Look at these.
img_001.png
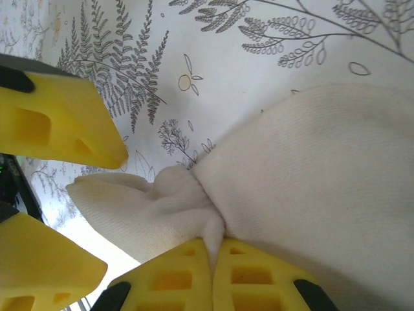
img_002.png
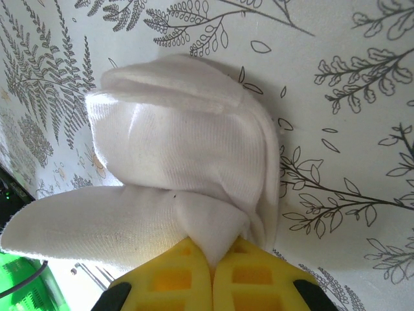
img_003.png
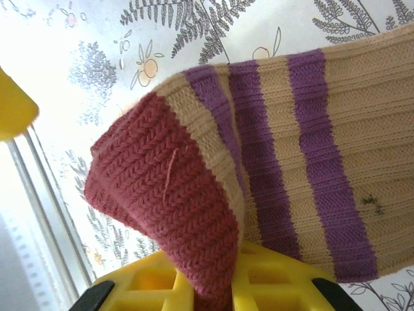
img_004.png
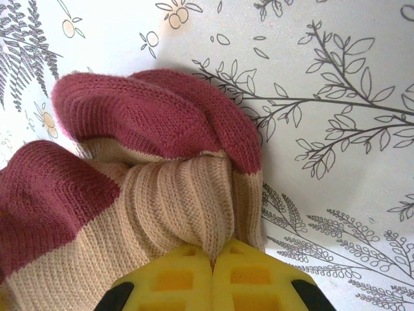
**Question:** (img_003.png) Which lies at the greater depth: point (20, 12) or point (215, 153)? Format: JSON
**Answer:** {"estimate": "point (20, 12)"}

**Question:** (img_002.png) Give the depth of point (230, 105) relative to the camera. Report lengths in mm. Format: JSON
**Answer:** {"estimate_mm": 77}

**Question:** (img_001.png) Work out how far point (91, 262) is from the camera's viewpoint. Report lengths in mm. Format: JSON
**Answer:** {"estimate_mm": 107}

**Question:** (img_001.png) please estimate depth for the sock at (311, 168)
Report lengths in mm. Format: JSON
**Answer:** {"estimate_mm": 77}

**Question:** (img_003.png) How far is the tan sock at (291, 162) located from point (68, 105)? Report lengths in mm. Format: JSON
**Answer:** {"estimate_mm": 182}

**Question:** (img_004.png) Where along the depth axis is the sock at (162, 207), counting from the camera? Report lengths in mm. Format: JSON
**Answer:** {"estimate_mm": 80}

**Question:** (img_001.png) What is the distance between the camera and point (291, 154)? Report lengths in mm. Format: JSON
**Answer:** {"estimate_mm": 81}

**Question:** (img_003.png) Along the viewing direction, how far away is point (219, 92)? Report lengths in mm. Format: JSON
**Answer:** {"estimate_mm": 69}

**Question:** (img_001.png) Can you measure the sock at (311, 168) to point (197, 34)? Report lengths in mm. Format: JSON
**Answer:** {"estimate_mm": 81}

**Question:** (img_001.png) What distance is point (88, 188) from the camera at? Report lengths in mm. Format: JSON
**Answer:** {"estimate_mm": 102}

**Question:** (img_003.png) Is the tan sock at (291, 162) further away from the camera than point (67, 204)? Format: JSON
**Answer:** {"estimate": false}

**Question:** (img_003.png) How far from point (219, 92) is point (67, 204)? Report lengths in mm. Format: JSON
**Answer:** {"estimate_mm": 205}

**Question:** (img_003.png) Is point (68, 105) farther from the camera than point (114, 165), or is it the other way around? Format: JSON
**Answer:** {"estimate": "point (68, 105)"}

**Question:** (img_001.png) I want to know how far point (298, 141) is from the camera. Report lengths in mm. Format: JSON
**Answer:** {"estimate_mm": 80}

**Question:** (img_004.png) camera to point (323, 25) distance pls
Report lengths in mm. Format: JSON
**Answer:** {"estimate_mm": 68}

